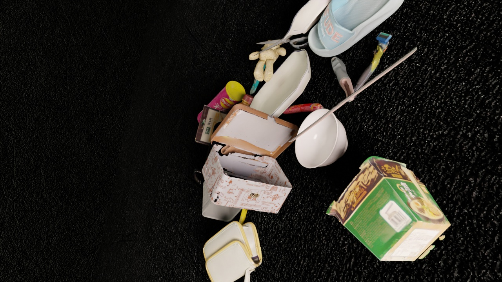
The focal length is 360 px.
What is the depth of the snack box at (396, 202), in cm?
50.9
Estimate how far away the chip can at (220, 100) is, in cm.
119.4
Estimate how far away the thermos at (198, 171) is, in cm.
103.0
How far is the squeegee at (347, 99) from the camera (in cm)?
68.8
